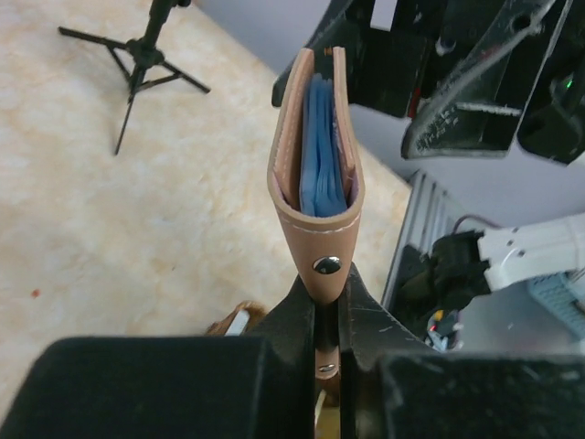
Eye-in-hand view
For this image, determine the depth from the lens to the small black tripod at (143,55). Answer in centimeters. 47.4
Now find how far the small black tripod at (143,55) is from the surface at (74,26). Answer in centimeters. 13.8
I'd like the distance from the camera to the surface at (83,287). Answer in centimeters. 38.8
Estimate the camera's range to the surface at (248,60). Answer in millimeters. 691
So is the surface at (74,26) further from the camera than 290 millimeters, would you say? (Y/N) Y.
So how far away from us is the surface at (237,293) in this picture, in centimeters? 46.4
